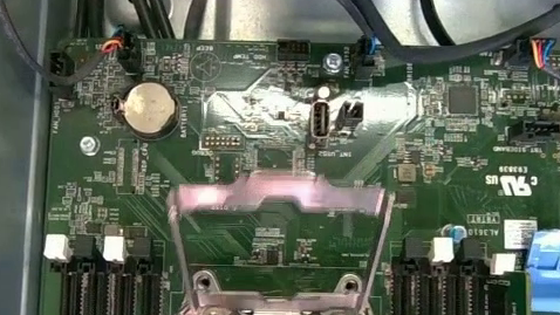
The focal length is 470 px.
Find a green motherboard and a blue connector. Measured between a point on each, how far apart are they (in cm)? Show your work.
Green motherboard: pixel (485, 149), depth ≈ 18.2 cm
Blue connector: pixel (552, 246), depth ≈ 17.2 cm
Offset across the image ≈ 4.3 cm
Depth offset = 18.2 − 17.2 = 1.0 cm
Straight-line distance = √(offset across the image² + depth offset²) = √(4.3² + 1.0²) = 4.4 cm
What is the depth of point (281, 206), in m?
0.180
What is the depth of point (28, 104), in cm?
17.0
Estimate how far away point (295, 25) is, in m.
0.200
